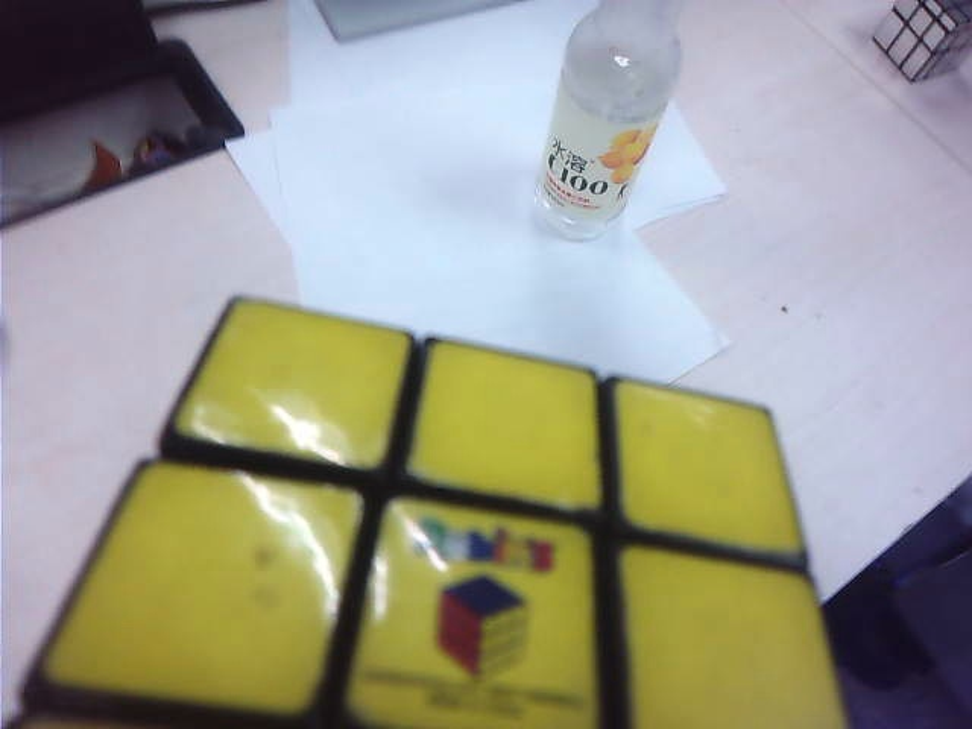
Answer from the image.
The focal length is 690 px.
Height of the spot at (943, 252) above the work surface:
0 mm
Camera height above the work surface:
382 mm
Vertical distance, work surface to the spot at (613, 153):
87 mm
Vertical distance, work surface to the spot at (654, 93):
125 mm
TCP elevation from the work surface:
280 mm
